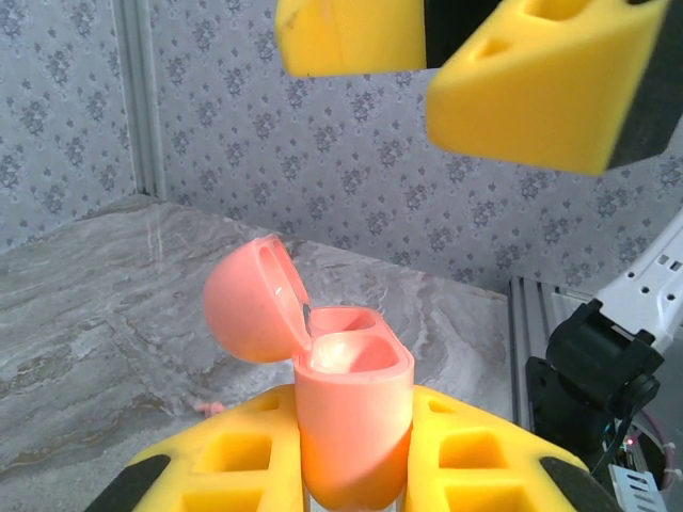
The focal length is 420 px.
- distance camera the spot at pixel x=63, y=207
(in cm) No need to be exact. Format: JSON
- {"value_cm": 70}
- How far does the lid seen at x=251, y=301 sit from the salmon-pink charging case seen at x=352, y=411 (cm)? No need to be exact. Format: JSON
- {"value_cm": 2}
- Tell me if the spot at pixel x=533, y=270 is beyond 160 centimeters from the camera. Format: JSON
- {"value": false}
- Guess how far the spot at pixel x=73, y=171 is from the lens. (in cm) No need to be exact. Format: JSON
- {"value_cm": 70}
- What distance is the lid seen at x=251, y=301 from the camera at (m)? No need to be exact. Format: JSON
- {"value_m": 0.06}
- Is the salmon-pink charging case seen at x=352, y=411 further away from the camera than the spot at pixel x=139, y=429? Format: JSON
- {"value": false}
